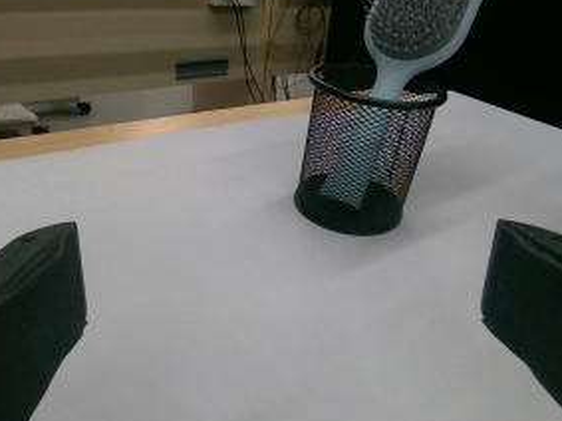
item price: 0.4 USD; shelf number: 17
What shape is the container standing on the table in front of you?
It is roughly cylindrical, with an open round top.

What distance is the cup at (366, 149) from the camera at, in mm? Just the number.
279

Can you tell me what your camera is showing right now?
A grey hairbrush stands in a black mesh holder on a white tabletop, with dark gripper fingers at both sides and cables in the background.

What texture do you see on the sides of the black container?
A fine wire mesh

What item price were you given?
The item price is 0.4 USD.

